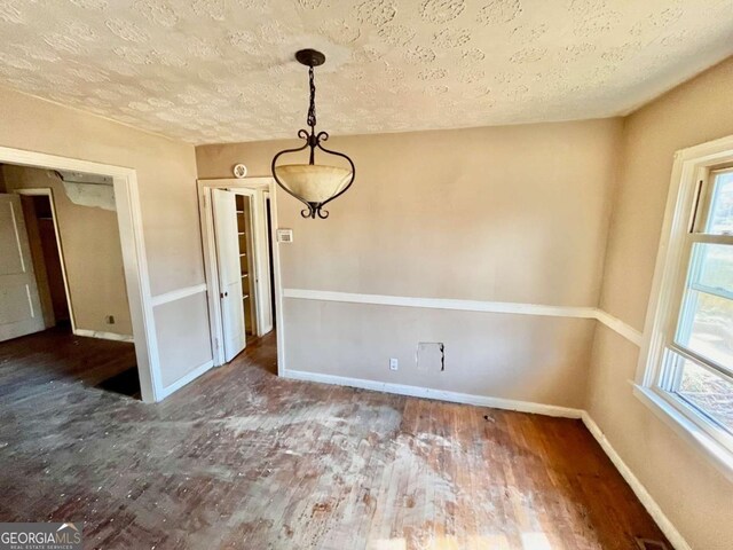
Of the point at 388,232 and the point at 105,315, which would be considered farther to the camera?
the point at 105,315

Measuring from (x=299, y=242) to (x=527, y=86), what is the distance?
2182 mm

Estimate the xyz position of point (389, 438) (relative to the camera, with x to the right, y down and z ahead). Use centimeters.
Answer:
(18, 127, 249)

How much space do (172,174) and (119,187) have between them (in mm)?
500

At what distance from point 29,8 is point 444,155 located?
2.39 meters

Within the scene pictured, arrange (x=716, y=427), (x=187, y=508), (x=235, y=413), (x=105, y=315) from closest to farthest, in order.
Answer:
1. (x=716, y=427)
2. (x=187, y=508)
3. (x=235, y=413)
4. (x=105, y=315)

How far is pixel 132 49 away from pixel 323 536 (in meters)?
2.52

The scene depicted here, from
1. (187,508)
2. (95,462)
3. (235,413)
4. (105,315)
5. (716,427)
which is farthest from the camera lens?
(105,315)

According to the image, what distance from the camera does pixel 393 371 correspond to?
10.2 ft

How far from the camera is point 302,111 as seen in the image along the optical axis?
2.19 meters

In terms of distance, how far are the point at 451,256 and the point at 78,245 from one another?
5020 millimetres

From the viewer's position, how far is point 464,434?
2.53 meters

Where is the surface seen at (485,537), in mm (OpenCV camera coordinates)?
(633, 1405, 1705)

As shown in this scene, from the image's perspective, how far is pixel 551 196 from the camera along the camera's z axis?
2.47 m

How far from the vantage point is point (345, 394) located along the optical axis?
10.2ft

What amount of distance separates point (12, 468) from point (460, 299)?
3.44 meters

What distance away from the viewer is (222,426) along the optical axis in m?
2.62

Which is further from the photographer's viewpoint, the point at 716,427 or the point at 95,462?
the point at 95,462

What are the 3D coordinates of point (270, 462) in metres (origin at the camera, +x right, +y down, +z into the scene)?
(-0.67, 1.31, 2.24)

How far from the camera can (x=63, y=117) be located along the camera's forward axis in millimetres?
2150

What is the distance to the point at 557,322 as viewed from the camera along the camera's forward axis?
2615mm

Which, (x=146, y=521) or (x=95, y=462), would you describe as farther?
(x=95, y=462)

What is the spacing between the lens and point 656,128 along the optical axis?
1933 mm
